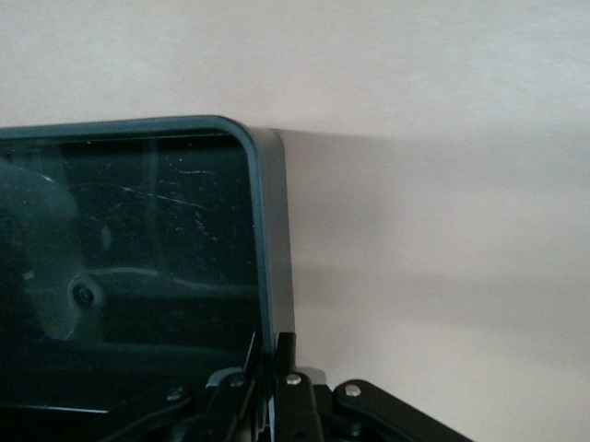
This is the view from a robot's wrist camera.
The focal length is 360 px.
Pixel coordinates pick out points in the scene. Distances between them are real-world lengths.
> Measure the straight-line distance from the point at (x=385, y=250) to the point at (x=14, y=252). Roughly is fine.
My estimate is 25cm.
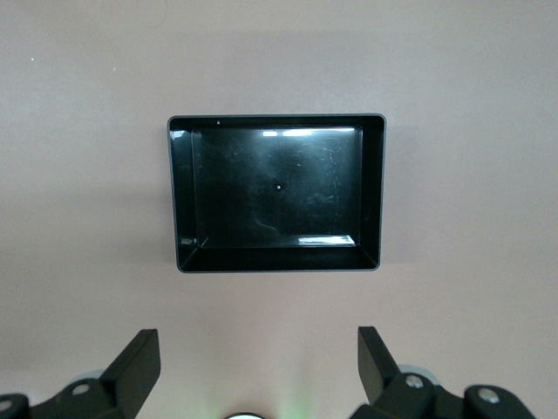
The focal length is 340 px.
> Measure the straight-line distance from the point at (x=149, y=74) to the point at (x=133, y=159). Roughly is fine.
My estimate is 15cm.
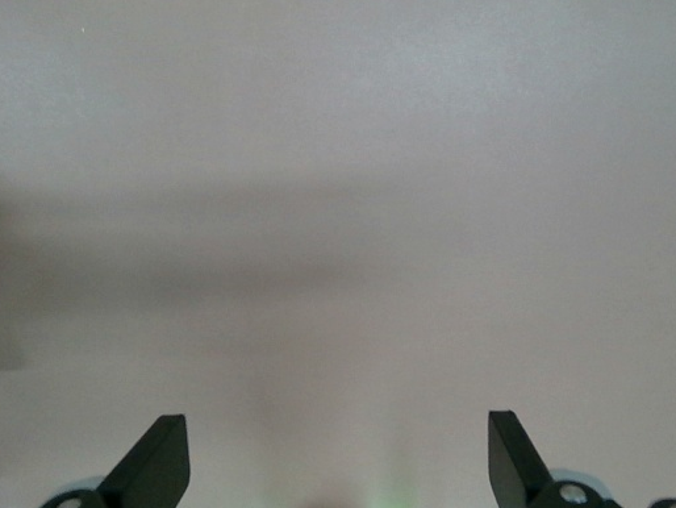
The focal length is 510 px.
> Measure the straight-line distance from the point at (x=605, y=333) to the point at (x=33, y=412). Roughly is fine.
My estimate is 78cm.
